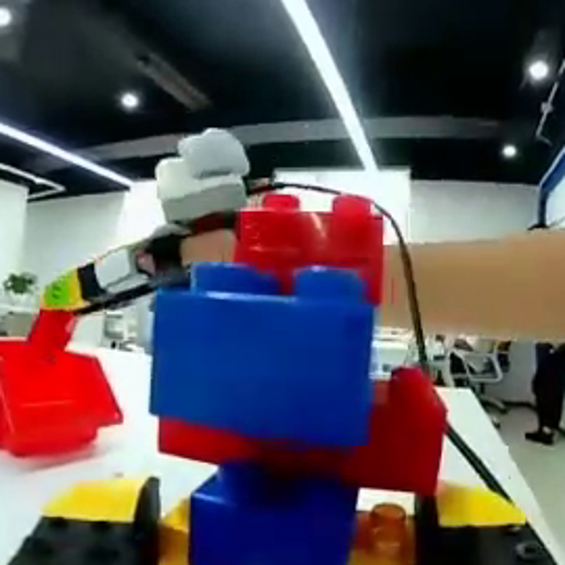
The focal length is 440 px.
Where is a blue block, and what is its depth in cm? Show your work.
Pixel: (252, 360)
Edges: (156, 349), (369, 358)
Span in the image = sqrt((369 - 156)**2 + (358 - 349)**2) = 213 px
Real span ~ 3.9 cm
Distance from the camera = focal length * real span / span in the image = 440 * 3.9 / 213 = 8.1 cm
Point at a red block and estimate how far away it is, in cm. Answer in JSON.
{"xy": [396, 459], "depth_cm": 9.1}
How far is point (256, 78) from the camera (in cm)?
351.7
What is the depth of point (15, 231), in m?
5.611
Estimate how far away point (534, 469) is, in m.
2.273
